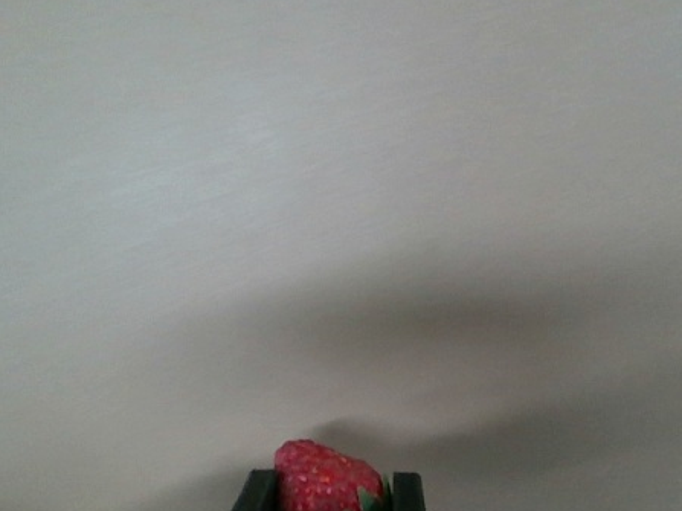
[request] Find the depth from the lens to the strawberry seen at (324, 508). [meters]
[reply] 0.144
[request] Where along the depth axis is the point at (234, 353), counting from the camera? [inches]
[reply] 7.6
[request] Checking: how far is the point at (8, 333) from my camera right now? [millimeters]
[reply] 195
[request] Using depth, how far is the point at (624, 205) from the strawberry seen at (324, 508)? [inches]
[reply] 5.2
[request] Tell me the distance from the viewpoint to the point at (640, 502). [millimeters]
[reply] 192
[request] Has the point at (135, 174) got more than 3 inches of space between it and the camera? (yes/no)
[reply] yes
